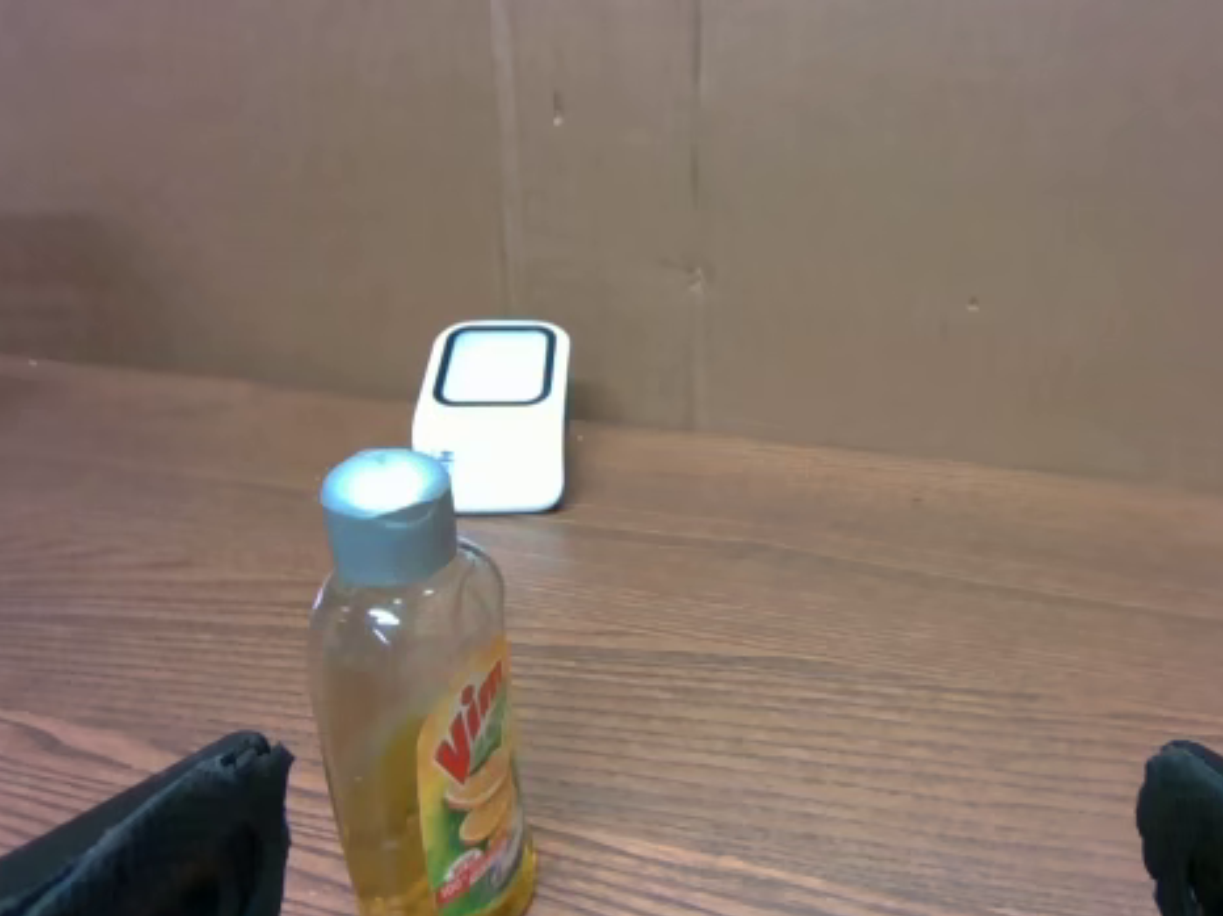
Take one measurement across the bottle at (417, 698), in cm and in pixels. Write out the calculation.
Real size ≈ 5.0 cm
Opposite edges: (313, 711), (508, 688)
Size in the image = √((508 − 313)² + (711 − 688)²) = 196 px
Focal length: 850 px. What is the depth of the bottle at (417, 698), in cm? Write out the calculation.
Depth = focal length × real size ÷ size in the image = 850 × 5.0 ÷ 196 = 21.7 cm
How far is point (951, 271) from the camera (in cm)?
56.9
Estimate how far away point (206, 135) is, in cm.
65.3
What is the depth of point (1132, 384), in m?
0.573
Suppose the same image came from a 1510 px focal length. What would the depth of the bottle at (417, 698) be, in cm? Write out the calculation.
Depth = focal length × real size ÷ size in the image = 1510 × 5.0 ÷ 196 = 38.5 cm
